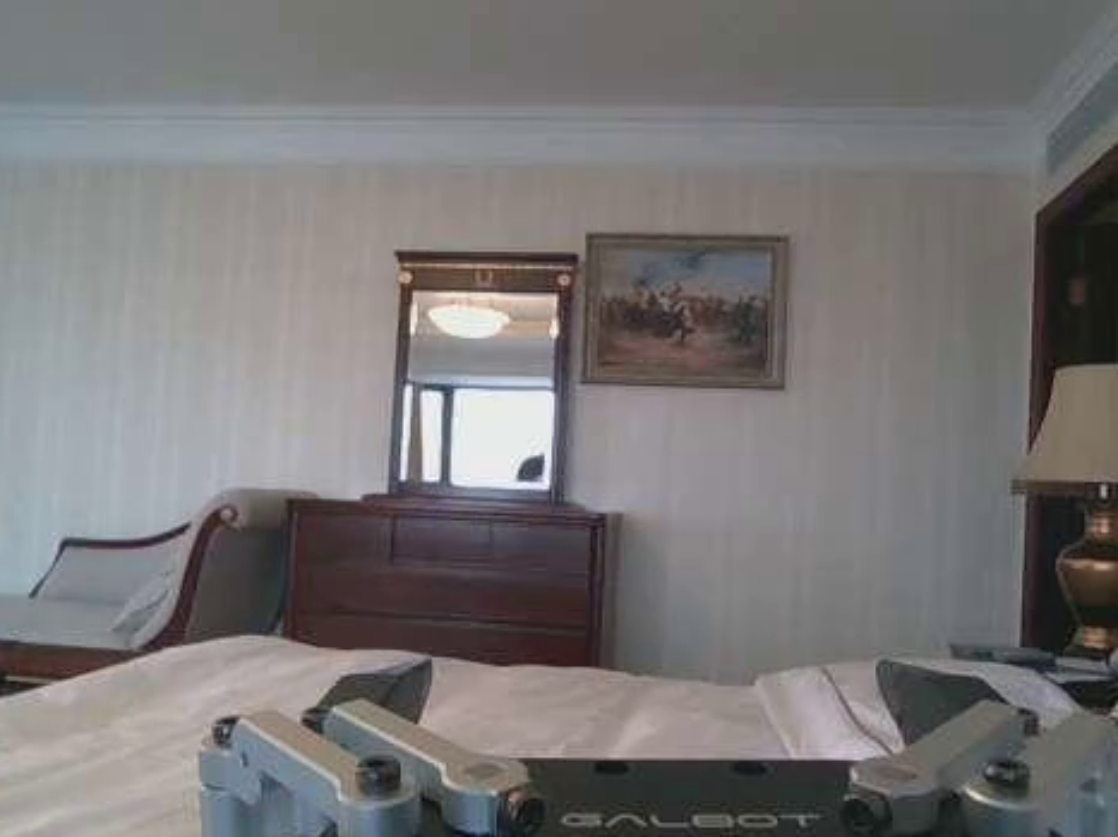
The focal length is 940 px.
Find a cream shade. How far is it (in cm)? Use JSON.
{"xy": [1107, 432], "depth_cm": 219.3}
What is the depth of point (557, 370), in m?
3.661
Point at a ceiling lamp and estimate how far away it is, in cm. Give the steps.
Pixel: (466, 322)
Edges: (427, 314), (506, 327)
Size in the image = sqrt((506 - 427)**2 + (327 - 314)**2) = 80 px
True size ~ 31.8 cm
Depth = focal length * true size / size in the image = 940 * 31.8 / 80 = 373.6 cm
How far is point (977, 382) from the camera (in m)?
3.540
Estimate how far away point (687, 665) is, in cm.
359.4
